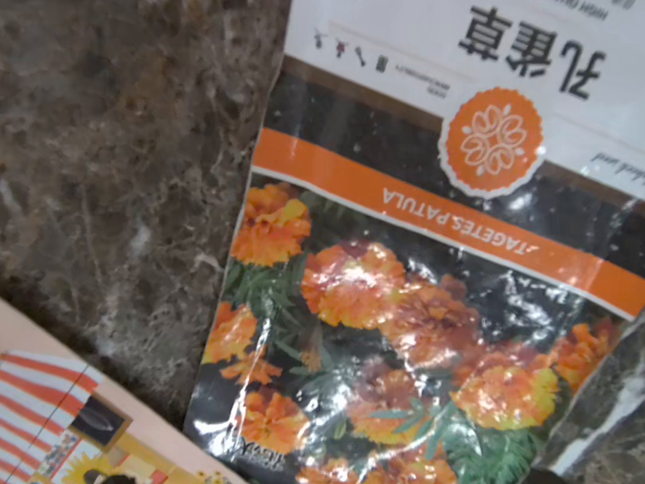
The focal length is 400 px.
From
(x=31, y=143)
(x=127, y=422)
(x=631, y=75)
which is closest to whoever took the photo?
(x=631, y=75)

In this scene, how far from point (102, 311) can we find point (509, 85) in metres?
0.133

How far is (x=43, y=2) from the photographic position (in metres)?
0.106

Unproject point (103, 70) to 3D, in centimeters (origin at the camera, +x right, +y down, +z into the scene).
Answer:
(-5.8, -4.2, 10.9)

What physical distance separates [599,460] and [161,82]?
0.175 m

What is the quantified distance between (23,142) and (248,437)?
11.0 centimetres

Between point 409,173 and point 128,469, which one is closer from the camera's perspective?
point 409,173

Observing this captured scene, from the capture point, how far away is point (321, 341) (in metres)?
0.125

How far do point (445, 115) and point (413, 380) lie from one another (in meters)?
0.075

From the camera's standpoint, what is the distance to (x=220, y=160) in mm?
113

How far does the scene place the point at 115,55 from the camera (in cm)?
10.8

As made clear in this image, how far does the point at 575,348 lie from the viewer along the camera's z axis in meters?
0.114

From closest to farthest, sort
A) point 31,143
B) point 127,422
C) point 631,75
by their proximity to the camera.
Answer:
point 631,75
point 31,143
point 127,422

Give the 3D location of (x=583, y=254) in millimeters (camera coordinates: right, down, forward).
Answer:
(71, 3, 107)

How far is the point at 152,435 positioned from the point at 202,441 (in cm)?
1.7

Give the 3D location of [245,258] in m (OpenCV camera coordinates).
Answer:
(-0.022, 0.005, 0.116)

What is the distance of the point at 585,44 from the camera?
0.310ft

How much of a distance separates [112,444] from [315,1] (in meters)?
0.147

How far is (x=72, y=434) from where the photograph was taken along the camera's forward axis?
0.140m

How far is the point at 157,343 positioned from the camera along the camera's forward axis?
132mm

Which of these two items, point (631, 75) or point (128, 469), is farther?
point (128, 469)

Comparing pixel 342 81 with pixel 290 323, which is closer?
pixel 342 81

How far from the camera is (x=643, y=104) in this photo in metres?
0.096
